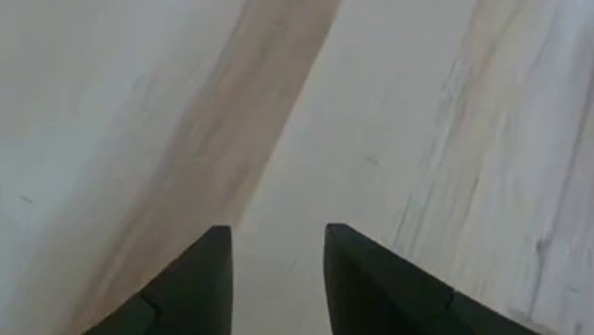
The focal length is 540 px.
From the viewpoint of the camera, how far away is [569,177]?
0.650 feet

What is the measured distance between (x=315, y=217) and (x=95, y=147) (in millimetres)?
65

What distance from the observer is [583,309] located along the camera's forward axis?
0.625ft

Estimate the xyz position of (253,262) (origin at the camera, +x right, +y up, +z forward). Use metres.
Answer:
(-0.012, -0.026, 0.149)

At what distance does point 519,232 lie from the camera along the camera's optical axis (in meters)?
0.19

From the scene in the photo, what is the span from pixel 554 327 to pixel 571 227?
3.4cm

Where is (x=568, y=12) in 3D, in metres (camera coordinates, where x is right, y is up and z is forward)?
(0.101, 0.058, 0.213)

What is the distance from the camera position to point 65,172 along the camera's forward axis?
0.438 feet

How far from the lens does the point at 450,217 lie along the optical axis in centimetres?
17.6

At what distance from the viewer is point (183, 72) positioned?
150 millimetres

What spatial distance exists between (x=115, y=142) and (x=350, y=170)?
0.228 feet

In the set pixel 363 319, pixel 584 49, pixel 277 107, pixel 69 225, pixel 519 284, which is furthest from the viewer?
pixel 584 49

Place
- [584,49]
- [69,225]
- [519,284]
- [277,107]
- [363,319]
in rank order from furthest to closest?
[584,49] > [519,284] > [277,107] > [69,225] > [363,319]

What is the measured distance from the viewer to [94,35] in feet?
0.47

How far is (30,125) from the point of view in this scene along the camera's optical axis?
13.2cm

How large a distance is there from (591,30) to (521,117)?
0.05 meters

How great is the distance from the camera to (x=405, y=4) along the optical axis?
7.26 inches

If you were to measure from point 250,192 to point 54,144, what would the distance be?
55 millimetres

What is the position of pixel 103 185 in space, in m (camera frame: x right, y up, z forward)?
(-0.051, -0.005, 0.137)

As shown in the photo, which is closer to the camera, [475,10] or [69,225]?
[69,225]

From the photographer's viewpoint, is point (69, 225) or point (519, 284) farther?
point (519, 284)

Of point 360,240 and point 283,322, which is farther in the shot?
point 283,322

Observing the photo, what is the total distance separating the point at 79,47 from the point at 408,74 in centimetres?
10.3
